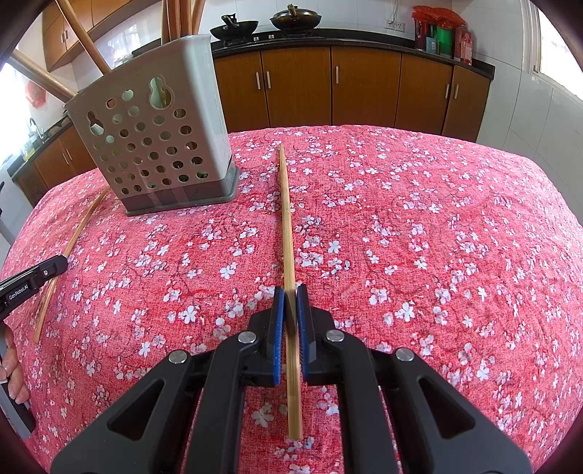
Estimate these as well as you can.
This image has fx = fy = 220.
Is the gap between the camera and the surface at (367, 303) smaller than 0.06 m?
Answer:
No
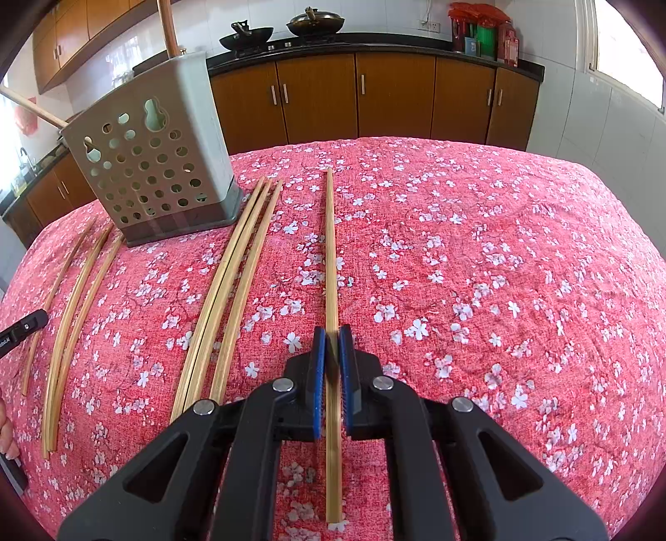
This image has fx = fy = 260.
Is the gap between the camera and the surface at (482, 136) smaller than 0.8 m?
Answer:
No
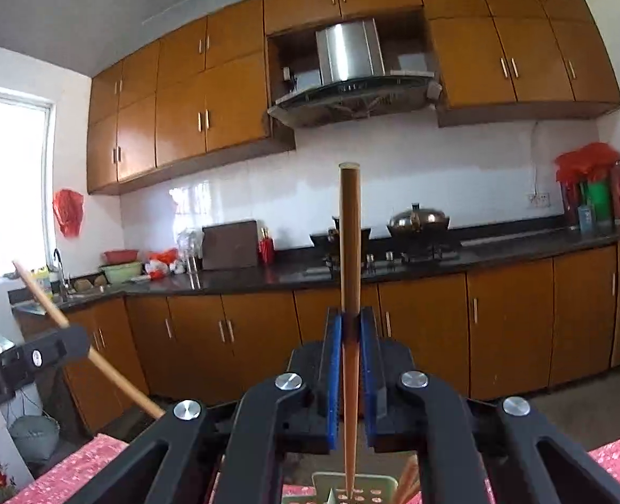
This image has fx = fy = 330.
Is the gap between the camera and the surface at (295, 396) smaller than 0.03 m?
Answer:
No
